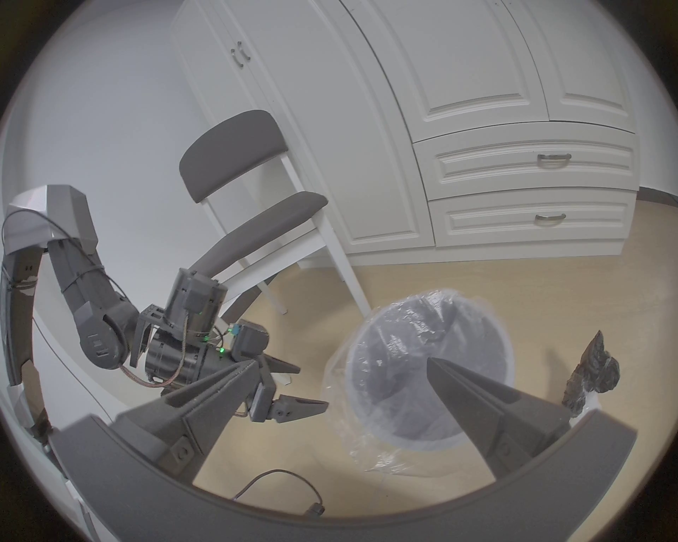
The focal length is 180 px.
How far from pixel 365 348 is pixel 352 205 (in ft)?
1.78

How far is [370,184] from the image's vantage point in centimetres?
58.0

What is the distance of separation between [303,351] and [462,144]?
0.81 metres

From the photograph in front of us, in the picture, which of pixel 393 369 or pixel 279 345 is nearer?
pixel 393 369

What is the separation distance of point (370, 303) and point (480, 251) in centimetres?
44.9

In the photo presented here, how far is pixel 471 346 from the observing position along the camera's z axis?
214mm

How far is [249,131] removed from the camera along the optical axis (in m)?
0.48

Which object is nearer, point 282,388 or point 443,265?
point 282,388

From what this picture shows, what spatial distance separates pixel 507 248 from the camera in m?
0.49

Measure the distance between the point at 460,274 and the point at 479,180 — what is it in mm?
319

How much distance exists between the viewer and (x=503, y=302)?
42.0 centimetres

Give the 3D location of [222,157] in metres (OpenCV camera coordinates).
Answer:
(-0.390, -0.386, 0.490)

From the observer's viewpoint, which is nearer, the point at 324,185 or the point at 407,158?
the point at 407,158

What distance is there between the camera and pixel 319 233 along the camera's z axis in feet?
1.14

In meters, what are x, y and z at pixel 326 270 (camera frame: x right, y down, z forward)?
(-0.069, -0.009, 1.002)

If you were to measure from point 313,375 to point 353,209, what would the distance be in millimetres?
599

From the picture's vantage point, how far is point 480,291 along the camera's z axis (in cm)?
48.9

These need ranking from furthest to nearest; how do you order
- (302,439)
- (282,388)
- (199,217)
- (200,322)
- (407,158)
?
1. (199,217)
2. (282,388)
3. (407,158)
4. (302,439)
5. (200,322)

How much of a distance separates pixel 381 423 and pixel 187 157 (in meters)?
0.88

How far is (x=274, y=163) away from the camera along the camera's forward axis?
0.67 metres

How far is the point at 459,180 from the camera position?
0.44m

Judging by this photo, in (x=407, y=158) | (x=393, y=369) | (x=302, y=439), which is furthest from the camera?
(x=407, y=158)

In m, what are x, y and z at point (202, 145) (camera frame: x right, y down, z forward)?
(-0.469, -0.435, 0.460)
